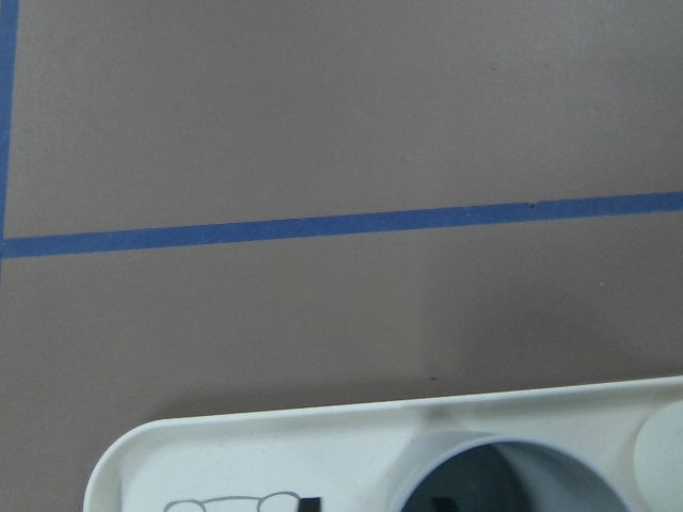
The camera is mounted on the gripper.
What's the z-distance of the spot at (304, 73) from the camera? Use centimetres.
26.2 centimetres
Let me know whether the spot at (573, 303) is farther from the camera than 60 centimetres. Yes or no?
No
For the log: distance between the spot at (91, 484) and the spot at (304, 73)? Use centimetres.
21.8 centimetres
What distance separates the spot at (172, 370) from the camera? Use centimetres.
23.0 centimetres
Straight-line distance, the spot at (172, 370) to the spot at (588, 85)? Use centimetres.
25.6 centimetres
